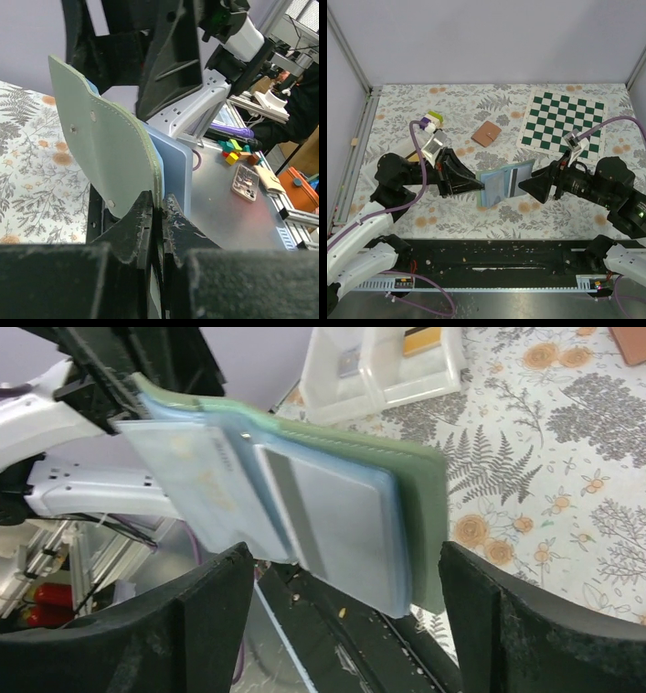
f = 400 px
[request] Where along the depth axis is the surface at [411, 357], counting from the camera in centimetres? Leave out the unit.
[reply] 59.6
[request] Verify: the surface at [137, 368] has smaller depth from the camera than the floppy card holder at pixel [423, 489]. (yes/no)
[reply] no
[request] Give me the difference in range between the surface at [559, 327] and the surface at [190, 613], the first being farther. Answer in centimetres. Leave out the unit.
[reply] 36.7
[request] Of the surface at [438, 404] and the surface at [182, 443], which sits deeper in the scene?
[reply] surface at [438, 404]
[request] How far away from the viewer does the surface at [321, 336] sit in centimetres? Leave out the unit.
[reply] 65.2
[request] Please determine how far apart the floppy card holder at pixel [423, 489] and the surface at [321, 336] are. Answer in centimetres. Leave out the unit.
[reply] 59.6
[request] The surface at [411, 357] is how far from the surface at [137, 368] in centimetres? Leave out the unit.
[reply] 47.6
